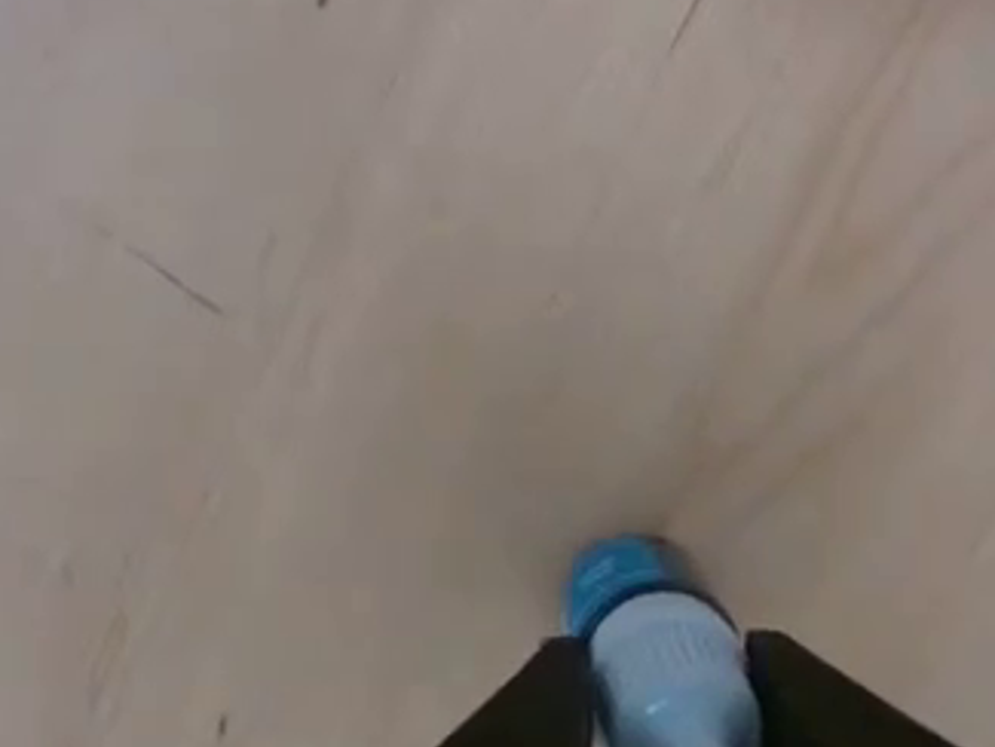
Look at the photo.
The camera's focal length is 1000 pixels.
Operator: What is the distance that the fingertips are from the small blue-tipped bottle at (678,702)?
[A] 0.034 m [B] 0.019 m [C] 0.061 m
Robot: B
